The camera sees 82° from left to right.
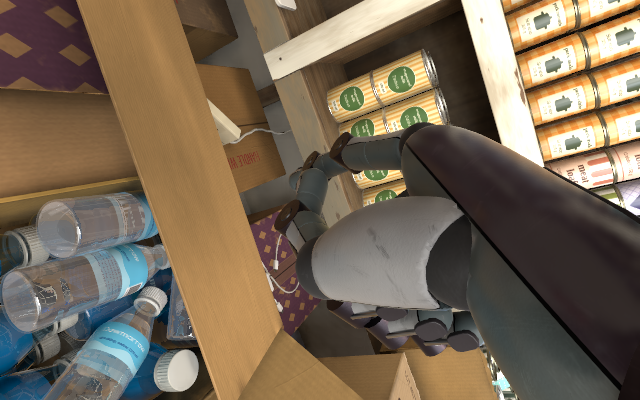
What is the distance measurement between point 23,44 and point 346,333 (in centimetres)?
106.5

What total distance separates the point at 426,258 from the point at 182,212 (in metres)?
0.317

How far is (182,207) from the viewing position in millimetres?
359

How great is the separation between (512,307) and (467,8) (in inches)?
23.89

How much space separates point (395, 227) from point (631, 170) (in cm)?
65.7

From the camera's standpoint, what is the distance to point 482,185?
0.273ft

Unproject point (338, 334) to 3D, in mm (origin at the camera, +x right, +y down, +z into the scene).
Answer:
(59, 429, 1169)

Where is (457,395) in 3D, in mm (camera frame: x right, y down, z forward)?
(239, 339, 637)

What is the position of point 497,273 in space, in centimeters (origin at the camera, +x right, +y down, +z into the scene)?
(3.3, 1.4, 6.8)

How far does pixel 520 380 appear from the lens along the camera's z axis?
0.204ft

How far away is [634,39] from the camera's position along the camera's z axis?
1.677 feet

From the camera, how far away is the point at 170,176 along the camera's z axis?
0.355 metres

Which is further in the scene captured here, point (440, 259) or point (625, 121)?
point (625, 121)

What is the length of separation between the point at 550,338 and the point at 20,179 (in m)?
0.375

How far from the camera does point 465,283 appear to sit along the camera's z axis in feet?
0.255

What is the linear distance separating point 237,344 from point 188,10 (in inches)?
28.55

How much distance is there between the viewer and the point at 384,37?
0.768 meters

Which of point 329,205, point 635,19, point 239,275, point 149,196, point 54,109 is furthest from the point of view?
point 329,205

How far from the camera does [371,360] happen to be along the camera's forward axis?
639mm

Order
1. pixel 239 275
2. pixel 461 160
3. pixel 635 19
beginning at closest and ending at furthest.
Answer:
1. pixel 461 160
2. pixel 239 275
3. pixel 635 19

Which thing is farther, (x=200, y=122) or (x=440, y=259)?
(x=200, y=122)

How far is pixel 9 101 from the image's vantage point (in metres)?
0.308

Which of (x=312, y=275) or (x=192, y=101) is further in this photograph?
(x=192, y=101)
